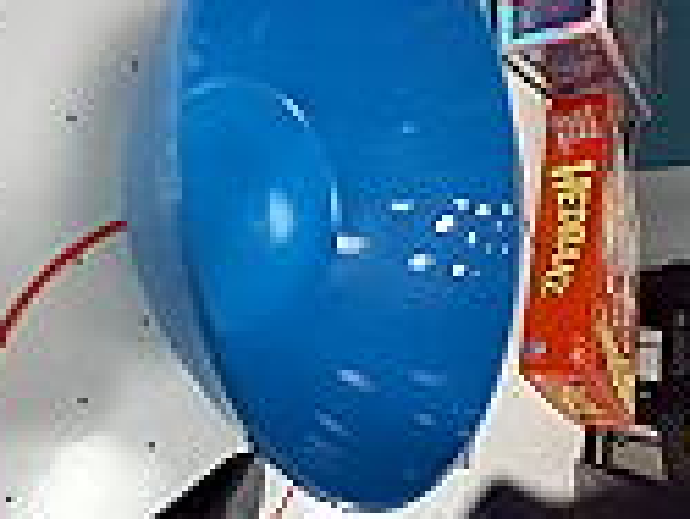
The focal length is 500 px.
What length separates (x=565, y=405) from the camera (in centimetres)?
47.9

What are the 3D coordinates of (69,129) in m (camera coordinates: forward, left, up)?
(0.126, 0.070, 0.033)

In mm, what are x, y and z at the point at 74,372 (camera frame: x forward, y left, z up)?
(127, 69, -29)

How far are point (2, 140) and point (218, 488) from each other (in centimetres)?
9.2

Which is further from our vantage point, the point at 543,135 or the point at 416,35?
the point at 543,135

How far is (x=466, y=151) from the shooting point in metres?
0.19

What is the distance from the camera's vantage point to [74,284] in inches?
5.00

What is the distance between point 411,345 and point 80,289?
0.12m

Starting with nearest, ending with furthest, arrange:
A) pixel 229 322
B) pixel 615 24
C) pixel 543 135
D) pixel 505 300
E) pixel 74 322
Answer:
pixel 74 322 → pixel 229 322 → pixel 505 300 → pixel 615 24 → pixel 543 135

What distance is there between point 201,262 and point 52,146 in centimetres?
4.9

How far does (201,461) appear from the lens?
15.9cm

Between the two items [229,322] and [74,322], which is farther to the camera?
[229,322]

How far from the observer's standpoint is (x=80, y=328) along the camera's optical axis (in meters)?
0.13

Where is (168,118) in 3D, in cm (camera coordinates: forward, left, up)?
(7.9, 2.8, 2.2)

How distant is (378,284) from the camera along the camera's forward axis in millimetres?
200

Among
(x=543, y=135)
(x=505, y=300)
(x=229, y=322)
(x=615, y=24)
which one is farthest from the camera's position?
(x=543, y=135)

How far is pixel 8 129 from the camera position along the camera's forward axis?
115 mm

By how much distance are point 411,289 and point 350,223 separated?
3.6cm

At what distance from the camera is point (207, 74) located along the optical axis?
5.81 inches

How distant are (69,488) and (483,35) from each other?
0.19 meters

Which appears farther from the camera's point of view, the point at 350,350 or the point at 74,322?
the point at 350,350

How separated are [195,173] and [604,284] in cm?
37.4

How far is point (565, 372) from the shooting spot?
0.39 m
